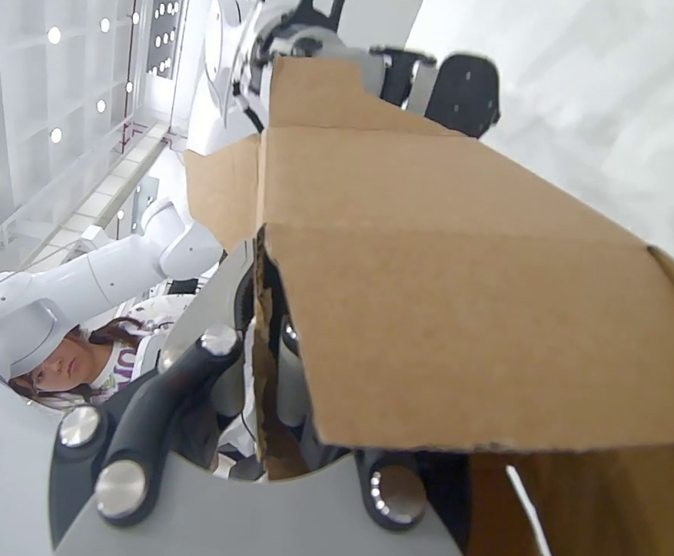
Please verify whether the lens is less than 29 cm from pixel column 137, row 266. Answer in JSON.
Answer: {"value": false}
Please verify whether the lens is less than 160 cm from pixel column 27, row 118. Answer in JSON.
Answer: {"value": false}
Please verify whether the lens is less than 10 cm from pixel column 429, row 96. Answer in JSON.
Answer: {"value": false}
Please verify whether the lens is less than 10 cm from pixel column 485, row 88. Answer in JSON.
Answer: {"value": false}
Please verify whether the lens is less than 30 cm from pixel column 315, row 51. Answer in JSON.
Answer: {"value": true}
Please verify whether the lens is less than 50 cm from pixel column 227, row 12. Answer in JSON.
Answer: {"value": true}
